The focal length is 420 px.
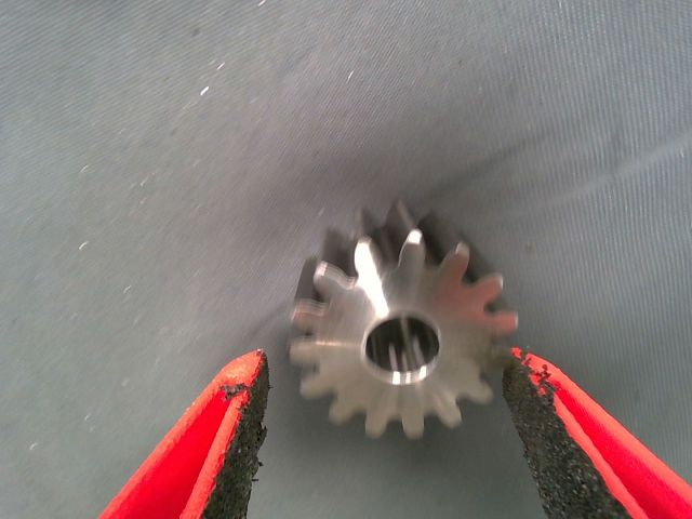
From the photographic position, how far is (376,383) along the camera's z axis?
8.6 centimetres

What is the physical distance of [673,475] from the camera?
0.061 metres

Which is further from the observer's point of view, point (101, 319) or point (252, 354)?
point (101, 319)

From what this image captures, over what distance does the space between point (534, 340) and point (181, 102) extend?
120 millimetres

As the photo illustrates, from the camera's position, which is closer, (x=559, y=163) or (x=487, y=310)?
(x=487, y=310)

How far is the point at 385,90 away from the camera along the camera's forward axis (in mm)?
102

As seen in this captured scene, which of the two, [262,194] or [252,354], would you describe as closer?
[252,354]

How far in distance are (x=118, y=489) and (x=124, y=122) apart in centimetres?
12.8

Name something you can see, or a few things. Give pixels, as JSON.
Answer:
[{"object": "larger gear", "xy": [403, 335]}]

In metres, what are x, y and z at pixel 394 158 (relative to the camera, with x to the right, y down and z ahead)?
(0.011, -0.025, 0.108)

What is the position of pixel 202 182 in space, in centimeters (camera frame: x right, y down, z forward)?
(-3.9, -1.9, 10.9)

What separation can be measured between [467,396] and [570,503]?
2.6cm

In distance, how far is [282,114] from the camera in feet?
0.340

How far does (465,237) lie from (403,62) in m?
0.049

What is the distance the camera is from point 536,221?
115 mm

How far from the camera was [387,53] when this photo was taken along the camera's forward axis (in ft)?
0.325

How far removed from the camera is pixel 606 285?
0.121 metres

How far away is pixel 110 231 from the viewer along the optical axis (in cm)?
11.4
